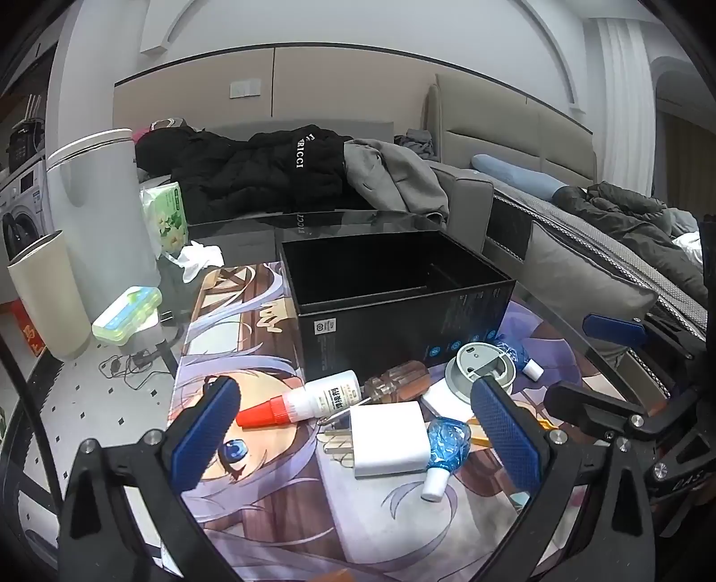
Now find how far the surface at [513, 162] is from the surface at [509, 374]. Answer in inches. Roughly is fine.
70 in
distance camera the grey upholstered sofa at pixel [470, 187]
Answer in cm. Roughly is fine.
86 cm
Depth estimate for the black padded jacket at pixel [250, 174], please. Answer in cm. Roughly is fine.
79 cm
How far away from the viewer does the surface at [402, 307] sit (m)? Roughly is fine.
0.17 m
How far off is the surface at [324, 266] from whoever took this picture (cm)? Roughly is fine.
26 cm
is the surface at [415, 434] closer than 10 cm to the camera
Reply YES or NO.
NO
